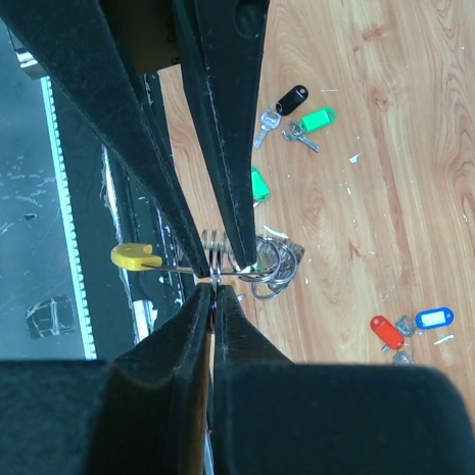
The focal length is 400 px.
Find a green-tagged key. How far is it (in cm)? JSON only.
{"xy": [322, 117], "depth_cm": 50.1}
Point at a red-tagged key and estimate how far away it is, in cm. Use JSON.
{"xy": [385, 331], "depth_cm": 48.8}
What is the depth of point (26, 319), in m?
0.49
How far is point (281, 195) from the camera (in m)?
0.50
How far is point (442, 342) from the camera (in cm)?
49.3
